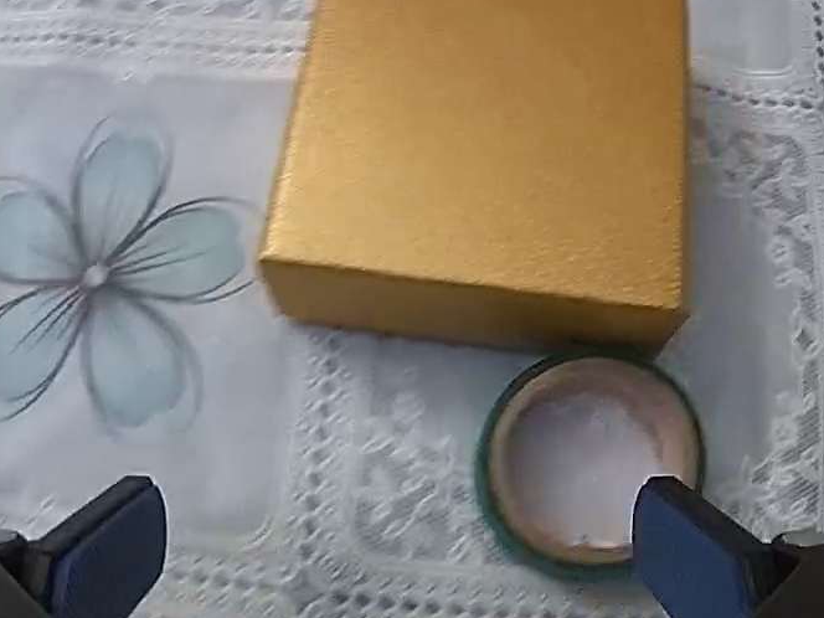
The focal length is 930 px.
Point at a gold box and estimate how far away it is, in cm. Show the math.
Pixel: (484, 154)
Endpoints: (288, 123), (685, 171)
Size in the image = √((685 - 288)² + (171 - 123)²) = 400 px
Actual size ≈ 8.2 cm
Distance = focal length · actual size / size in the image = 930 · 8.2 / 400 = 19.1 cm
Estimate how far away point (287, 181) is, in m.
0.183
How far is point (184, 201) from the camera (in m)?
0.220
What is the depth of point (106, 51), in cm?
23.5
